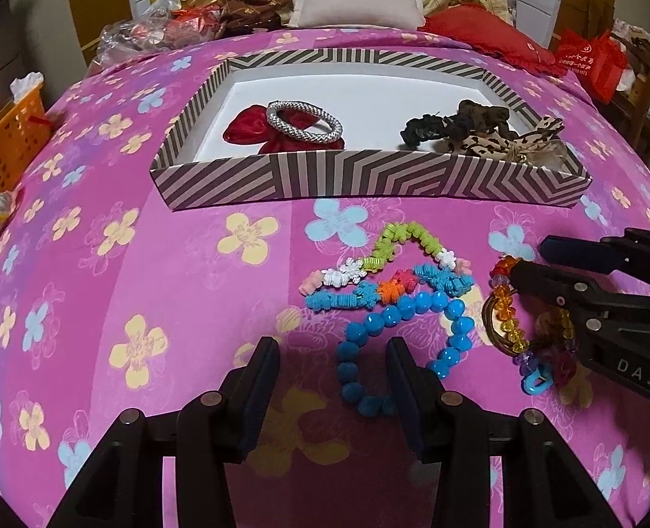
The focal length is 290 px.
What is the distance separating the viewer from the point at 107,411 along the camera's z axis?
10.2cm

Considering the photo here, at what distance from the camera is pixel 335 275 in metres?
0.134

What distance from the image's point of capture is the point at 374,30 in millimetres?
429

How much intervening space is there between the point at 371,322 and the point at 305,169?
3.43 inches

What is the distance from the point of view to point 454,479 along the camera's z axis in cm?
4.4

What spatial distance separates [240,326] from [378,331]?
0.210ft

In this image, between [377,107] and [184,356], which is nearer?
[184,356]

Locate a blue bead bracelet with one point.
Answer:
(399,317)

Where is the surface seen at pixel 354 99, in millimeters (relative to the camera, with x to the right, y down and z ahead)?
(27, -161, 246)

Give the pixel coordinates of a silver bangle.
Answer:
(304, 120)

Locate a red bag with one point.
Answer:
(589, 61)

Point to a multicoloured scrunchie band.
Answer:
(389, 254)

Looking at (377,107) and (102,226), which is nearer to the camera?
(102,226)

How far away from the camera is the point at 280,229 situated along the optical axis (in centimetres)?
16.1

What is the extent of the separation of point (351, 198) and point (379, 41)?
400mm

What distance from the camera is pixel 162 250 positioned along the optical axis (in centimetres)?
15.5

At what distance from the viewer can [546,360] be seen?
4.35 inches

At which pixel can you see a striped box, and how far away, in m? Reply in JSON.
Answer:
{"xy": [371, 177], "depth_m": 0.156}

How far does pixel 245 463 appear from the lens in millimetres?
96

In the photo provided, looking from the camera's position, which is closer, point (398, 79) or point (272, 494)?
point (272, 494)

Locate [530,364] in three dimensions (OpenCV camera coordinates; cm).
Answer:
(10.2, 5.0, 10.9)

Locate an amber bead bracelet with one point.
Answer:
[506, 317]

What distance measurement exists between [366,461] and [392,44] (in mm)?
559
